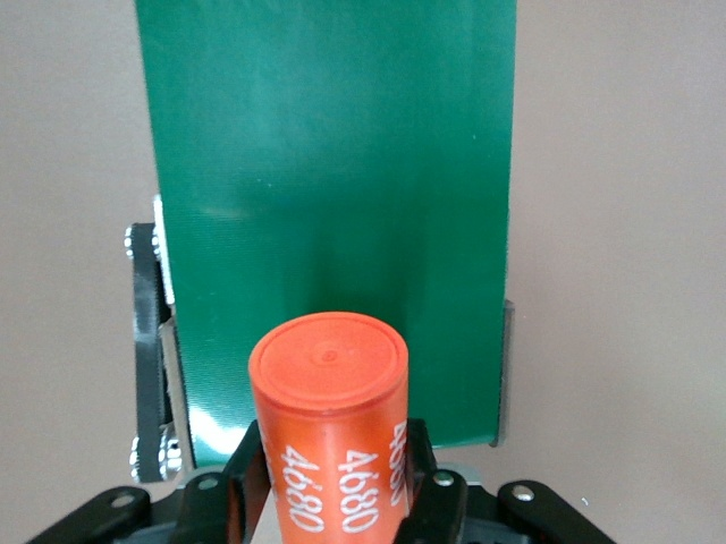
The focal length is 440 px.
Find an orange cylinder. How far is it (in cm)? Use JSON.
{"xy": [329, 373], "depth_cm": 12.1}
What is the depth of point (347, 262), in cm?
19.2
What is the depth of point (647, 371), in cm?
30.5
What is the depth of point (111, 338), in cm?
25.5
